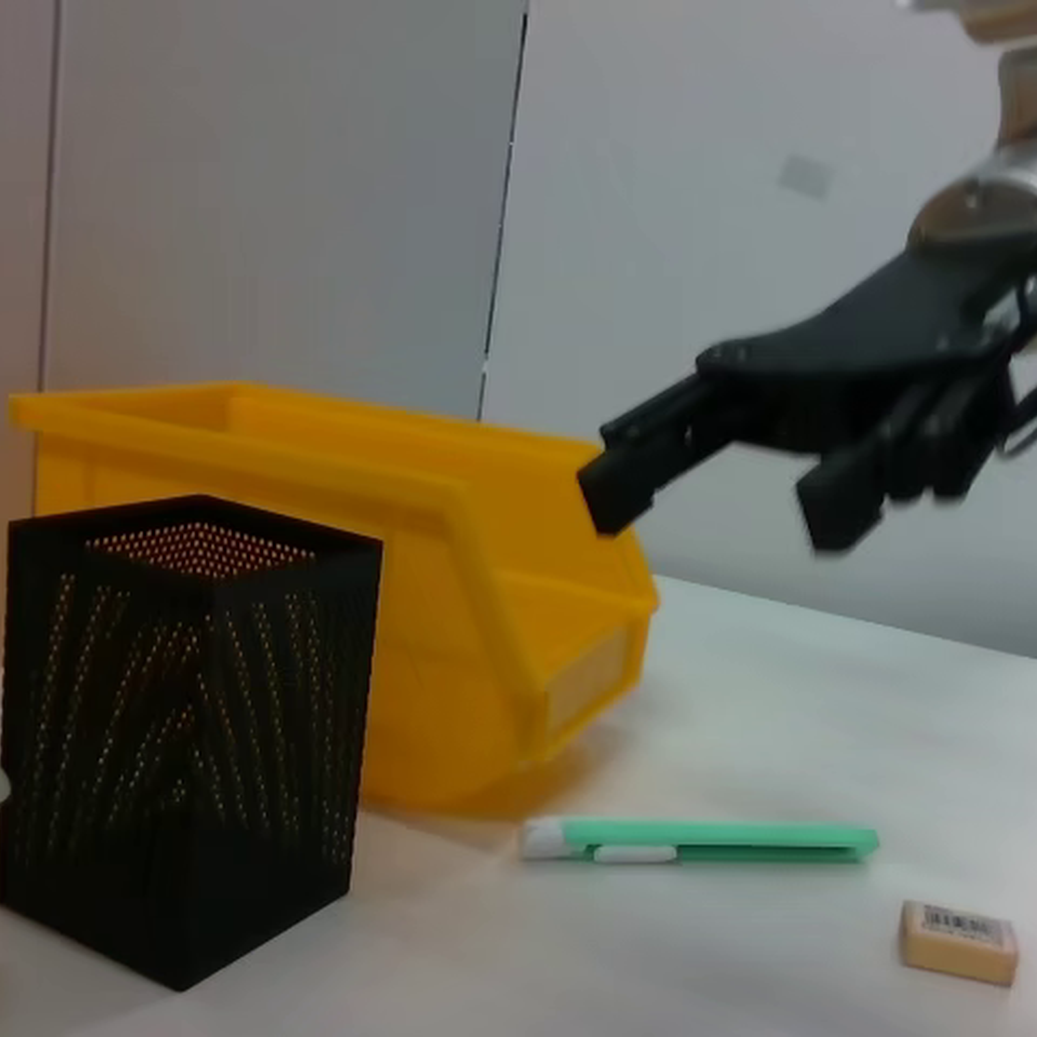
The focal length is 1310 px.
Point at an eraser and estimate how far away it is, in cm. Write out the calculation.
Position in the image: (960, 940)
Opposite edges: (951, 974), (965, 913)
Size in the image = sqrt((965 - 951)**2 + (974 - 913)**2) = 63 px
True size ~ 1.9 cm
Depth = focal length * true size / size in the image = 1310 * 1.9 / 63 = 39.5 cm
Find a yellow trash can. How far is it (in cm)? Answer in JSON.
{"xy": [420, 627], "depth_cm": 43.9}
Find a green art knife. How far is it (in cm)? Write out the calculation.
Position in the image: (701, 839)
Opposite edges: (519, 840), (878, 840)
Size in the image = 878 - 519 = 359 px
True size ~ 12.7 cm
Depth = focal length * true size / size in the image = 1310 * 12.7 / 359 = 46.3 cm
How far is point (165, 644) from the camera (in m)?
0.327
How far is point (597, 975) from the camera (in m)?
0.372
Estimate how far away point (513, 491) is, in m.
0.554
